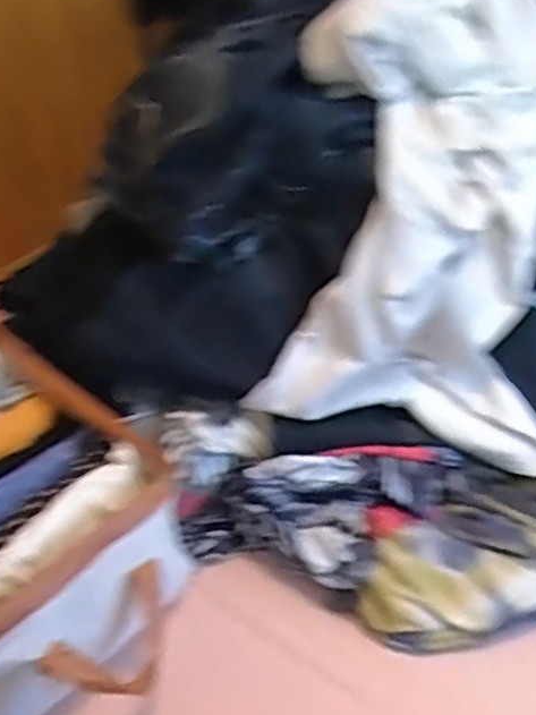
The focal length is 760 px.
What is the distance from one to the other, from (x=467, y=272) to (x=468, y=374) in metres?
0.113

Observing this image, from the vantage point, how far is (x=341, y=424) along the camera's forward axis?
2.685ft

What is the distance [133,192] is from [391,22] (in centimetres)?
30.1

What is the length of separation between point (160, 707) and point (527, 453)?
0.467m

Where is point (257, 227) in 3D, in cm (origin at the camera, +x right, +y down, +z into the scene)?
(-1.0, -13.5, 80.3)

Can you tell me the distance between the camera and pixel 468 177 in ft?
2.477

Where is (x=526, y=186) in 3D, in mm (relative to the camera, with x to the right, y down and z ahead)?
(266, -176, 784)

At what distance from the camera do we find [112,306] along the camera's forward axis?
0.790 metres

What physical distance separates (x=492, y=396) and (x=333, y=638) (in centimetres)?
30.8

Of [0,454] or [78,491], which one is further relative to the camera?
[0,454]

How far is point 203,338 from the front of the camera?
2.624 ft

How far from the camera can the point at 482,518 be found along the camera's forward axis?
2.561 feet

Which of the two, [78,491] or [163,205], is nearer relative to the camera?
[78,491]

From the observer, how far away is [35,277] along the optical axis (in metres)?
0.924

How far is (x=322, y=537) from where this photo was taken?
76.5 cm

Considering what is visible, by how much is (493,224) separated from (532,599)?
1.236ft

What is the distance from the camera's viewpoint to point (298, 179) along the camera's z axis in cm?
78.7

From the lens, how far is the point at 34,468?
0.783 meters

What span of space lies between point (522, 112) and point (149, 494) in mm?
572

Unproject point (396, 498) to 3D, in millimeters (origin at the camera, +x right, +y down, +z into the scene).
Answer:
(134, 147, 784)
